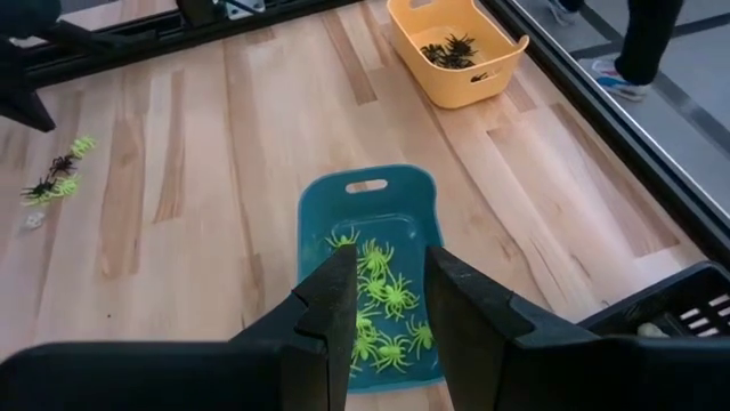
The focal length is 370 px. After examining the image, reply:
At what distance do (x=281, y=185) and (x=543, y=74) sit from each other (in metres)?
0.308

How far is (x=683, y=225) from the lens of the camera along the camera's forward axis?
0.293 meters

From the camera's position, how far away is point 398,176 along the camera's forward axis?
291 mm

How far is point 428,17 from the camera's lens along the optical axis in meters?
0.445

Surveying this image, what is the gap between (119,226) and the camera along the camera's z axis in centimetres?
35.8

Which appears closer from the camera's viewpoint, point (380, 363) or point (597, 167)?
point (380, 363)

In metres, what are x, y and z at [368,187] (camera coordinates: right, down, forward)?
(0.005, -0.013, 0.332)

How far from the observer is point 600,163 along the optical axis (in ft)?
1.105

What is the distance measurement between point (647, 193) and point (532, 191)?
95 mm

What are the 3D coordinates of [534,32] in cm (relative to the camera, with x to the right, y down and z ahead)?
(19.9, -19.6, 42.6)

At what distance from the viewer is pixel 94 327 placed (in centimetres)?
30.5

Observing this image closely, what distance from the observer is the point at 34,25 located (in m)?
0.315

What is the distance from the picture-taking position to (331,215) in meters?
0.313

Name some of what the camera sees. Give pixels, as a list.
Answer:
- teal bin (368, 186)

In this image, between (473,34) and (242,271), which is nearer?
(242,271)

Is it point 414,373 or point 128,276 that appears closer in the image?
point 414,373

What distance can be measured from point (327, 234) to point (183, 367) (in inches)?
11.06

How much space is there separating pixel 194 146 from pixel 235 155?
53mm
